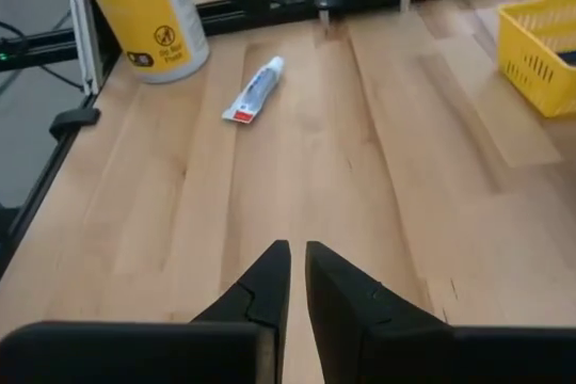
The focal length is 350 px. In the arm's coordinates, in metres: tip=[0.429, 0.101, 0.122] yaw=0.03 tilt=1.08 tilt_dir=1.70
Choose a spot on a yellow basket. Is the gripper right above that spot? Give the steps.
Yellow basket: at (547, 27)
Where the gripper would land: (327, 367)
Offset right in the picture: about 0.248 m
Offset up in the picture: about 0.286 m
Picture right, in the arm's axes = (cos(yaw), sin(yaw)) = (cos(0.03), sin(0.03)) = (1.000, 0.030)
Picture up, in the arm's axes = (-sin(yaw), cos(yaw)) = (-0.030, 1.000)
Move = offset right * picture right + offset up * picture up = 0.248 * (1.000, 0.030) + 0.286 * (-0.030, 1.000) = (0.239, 0.293) m
New position = tip + move = (0.429, 0.101) + (0.239, 0.293) = (0.668, 0.394) m
Distance to move = sqrt(0.239^2 + 0.293^2) = 0.378 m
Lined up (within 0.02 m)? 0.378 >= 0.02, so no
